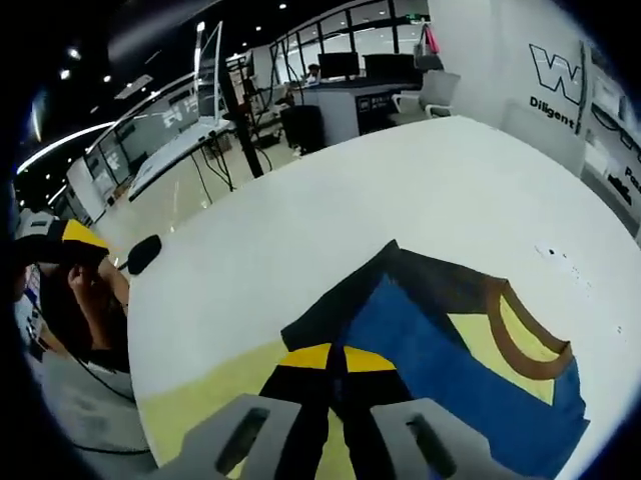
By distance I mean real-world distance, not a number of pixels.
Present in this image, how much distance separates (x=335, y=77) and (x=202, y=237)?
2.670 metres

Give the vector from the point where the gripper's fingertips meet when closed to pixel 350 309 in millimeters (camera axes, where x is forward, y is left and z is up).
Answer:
(53, -4, 4)

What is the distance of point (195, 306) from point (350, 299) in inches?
7.36

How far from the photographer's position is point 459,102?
1.185 metres

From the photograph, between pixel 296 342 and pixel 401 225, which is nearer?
pixel 296 342

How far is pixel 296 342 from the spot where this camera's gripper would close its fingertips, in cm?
6.1

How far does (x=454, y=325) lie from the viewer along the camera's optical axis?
156mm

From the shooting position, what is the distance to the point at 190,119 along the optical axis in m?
3.676

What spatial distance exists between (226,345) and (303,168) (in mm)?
337

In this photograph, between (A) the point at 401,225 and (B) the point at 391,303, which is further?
(A) the point at 401,225

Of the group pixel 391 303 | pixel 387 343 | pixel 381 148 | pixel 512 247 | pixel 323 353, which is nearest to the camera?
pixel 323 353

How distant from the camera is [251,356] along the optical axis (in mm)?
168

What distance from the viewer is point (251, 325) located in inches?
7.51

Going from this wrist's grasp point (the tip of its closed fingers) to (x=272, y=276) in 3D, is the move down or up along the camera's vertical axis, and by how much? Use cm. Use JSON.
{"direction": "up", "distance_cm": 2.6}

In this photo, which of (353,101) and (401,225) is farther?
(353,101)

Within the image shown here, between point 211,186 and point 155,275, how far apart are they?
100.18 inches

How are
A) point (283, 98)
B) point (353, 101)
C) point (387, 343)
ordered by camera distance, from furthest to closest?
1. point (283, 98)
2. point (353, 101)
3. point (387, 343)

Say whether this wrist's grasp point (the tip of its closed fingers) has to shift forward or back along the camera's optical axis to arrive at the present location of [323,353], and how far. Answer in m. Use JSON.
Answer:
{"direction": "back", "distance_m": 0.031}

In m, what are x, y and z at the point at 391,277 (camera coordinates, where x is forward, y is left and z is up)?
(0.197, -0.056, -0.026)

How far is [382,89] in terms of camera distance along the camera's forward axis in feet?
5.039

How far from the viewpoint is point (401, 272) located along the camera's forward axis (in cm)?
19.9

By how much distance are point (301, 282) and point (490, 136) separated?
722 millimetres

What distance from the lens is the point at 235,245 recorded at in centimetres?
27.2

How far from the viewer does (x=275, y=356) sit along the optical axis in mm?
165

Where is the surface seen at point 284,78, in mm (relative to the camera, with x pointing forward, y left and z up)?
(4173, 1283, 4650)

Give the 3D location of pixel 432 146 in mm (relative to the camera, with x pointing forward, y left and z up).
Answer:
(404, -229, 240)

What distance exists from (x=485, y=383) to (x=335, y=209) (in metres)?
0.271
